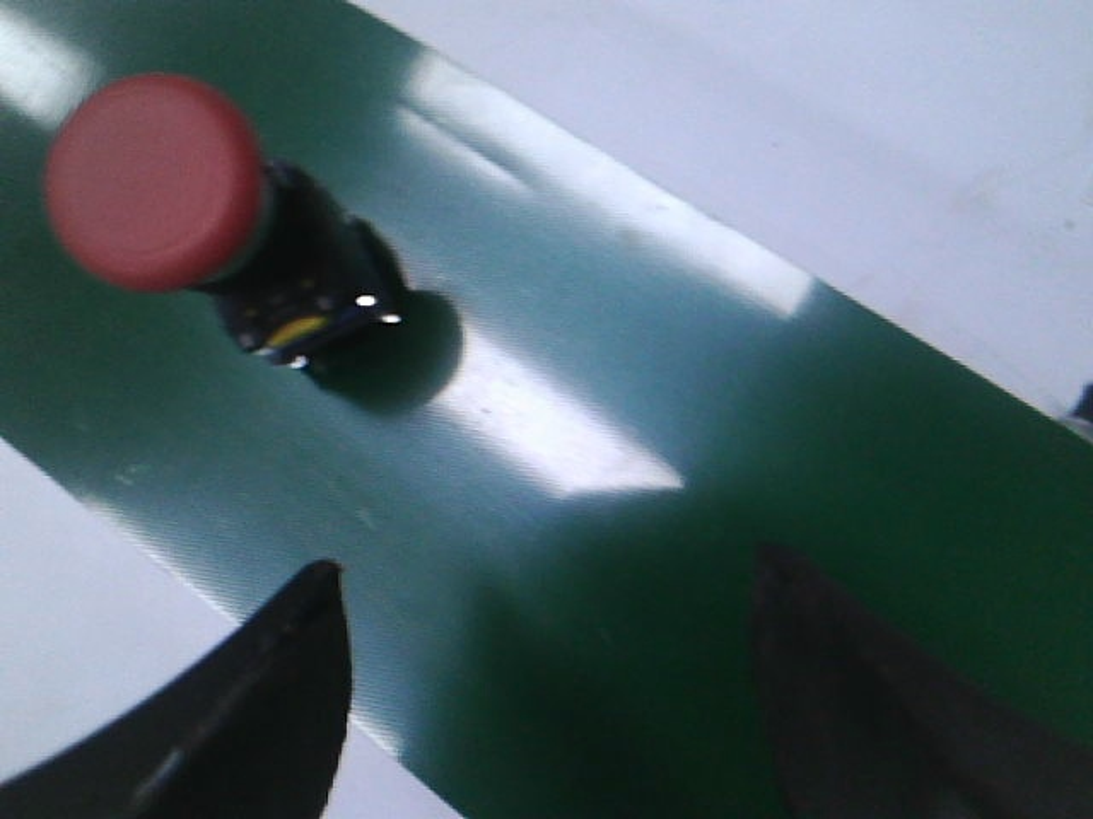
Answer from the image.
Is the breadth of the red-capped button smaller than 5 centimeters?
Yes.
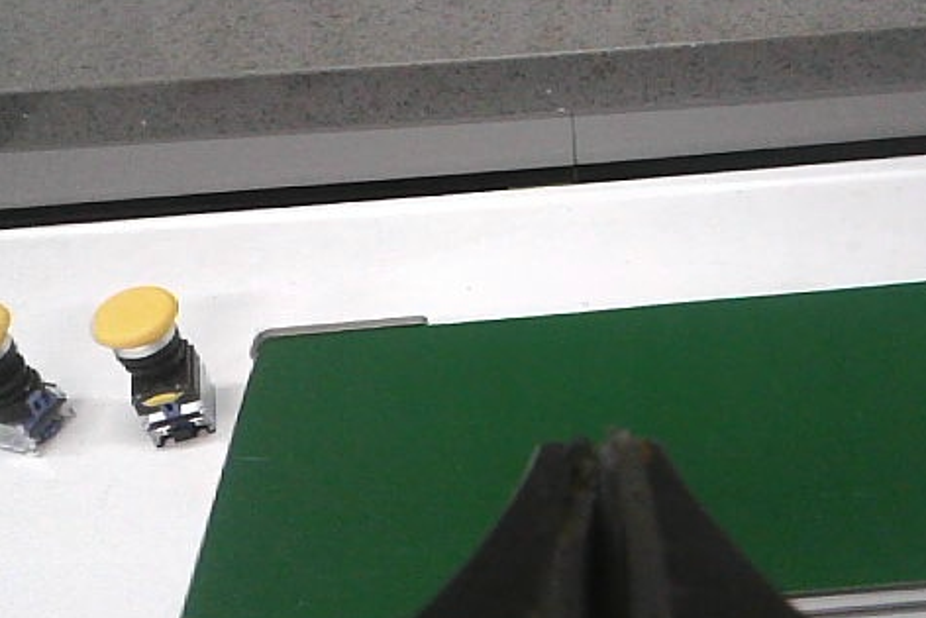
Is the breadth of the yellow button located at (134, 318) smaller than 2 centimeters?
No.
